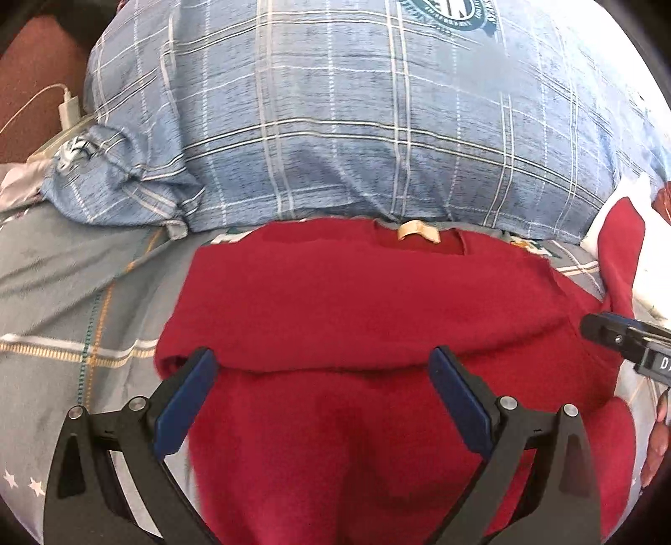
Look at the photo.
please estimate depth for the surface at x=135, y=312
[A] 94 mm
[B] 892 mm
[C] 422 mm
[D] 199 mm
[D] 199 mm
Report the depth value at the surface at x=516, y=313.
[A] 158 mm
[B] 45 mm
[C] 84 mm
[A] 158 mm
What is the true 3D distance from the surface at x=275, y=256 to the surface at x=133, y=289?
[A] 747 mm
[B] 257 mm
[C] 438 mm
[D] 151 mm
[D] 151 mm
Distance from the surface at x=538, y=195 to the surface at x=135, y=312?
[A] 986 mm
[B] 515 mm
[B] 515 mm
Nearer to camera: the surface at x=275, y=256, or the surface at x=219, y=126?
[A] the surface at x=275, y=256
[B] the surface at x=219, y=126
[A] the surface at x=275, y=256
is the surface at x=538, y=195 nearer to camera compared to the surface at x=133, y=289
[A] Yes
[B] No
[B] No
